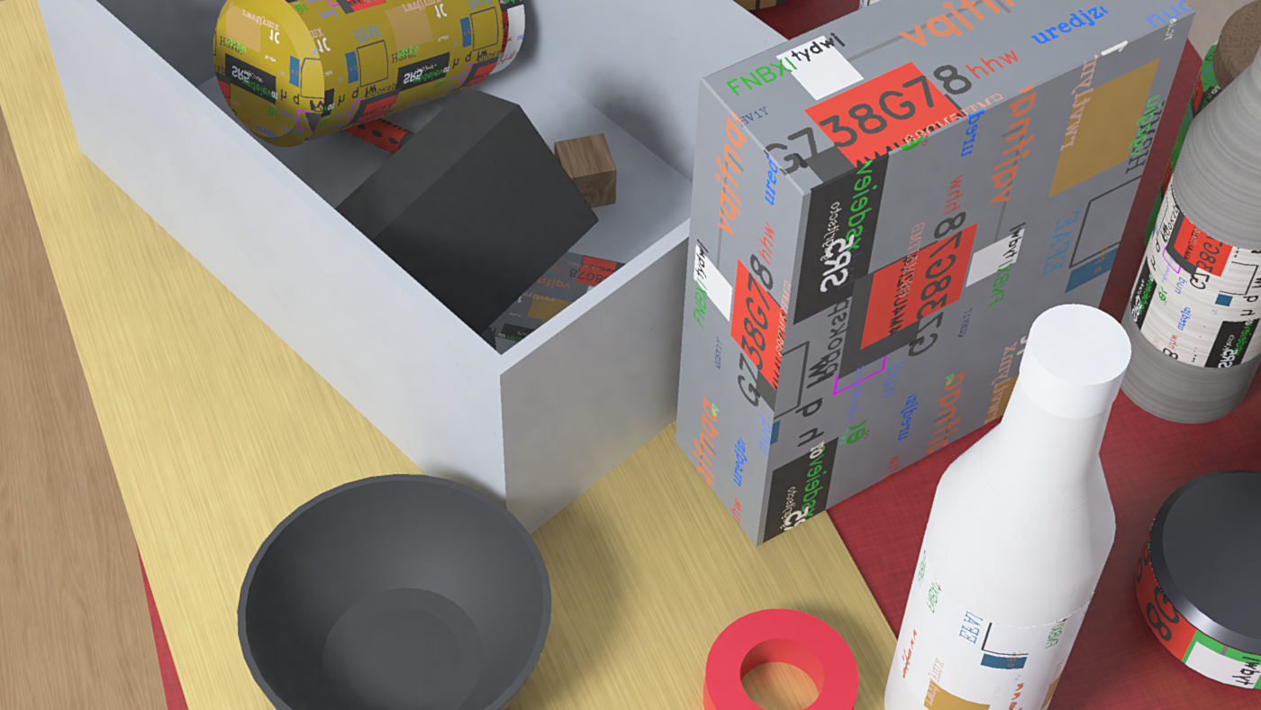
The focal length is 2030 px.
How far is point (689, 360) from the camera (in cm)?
80.2
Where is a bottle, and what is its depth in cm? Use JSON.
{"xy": [1017, 532], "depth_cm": 64.5}
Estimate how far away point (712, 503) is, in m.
0.84
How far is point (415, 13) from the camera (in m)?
0.89
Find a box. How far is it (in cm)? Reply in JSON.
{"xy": [472, 207], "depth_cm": 80.7}
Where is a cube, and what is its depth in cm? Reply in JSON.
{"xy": [589, 168], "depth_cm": 91.4}
